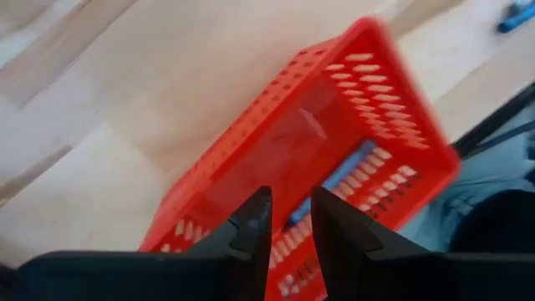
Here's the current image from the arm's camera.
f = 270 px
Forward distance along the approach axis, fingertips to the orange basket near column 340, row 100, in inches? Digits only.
3.1
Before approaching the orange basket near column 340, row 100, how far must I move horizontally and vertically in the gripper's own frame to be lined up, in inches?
1.4 to the right / 1.1 up
